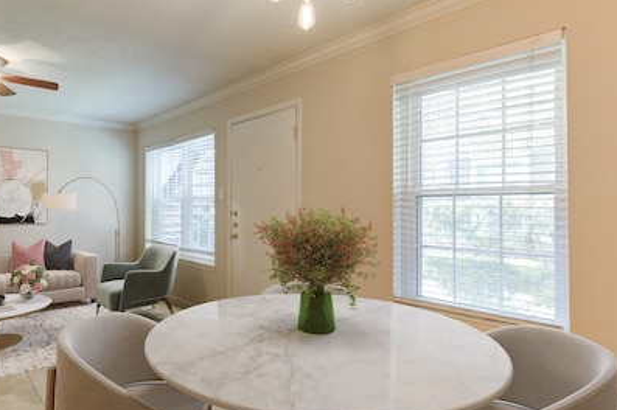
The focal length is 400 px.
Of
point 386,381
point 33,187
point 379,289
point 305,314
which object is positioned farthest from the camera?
point 33,187

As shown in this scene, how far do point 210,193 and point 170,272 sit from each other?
0.98 metres

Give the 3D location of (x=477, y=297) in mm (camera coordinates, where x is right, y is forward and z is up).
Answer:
(940, 2452, -531)

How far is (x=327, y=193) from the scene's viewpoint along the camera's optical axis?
10.3ft

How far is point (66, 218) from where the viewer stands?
5019 millimetres

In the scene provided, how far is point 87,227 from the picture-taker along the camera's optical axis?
524cm

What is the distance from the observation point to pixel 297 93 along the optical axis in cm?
339

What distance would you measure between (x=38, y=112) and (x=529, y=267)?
5.42 m

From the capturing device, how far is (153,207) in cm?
542

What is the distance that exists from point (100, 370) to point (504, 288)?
2072 millimetres

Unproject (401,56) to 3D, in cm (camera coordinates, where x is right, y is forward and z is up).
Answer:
(58, 274, 98)

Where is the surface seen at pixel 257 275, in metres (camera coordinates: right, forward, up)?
(-0.51, 3.70, -0.66)

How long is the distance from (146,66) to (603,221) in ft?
10.9

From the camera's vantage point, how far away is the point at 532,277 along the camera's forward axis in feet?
7.50

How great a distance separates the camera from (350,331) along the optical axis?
1463mm

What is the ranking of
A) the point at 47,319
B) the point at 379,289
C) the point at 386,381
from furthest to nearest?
the point at 47,319 > the point at 379,289 > the point at 386,381

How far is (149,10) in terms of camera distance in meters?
2.42

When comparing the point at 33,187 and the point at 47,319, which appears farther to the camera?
the point at 33,187

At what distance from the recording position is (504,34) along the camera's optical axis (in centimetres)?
236

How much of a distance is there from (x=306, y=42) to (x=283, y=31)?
0.27m

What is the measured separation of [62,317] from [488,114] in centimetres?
430

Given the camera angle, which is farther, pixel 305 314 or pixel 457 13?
pixel 457 13

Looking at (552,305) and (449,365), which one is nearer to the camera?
(449,365)
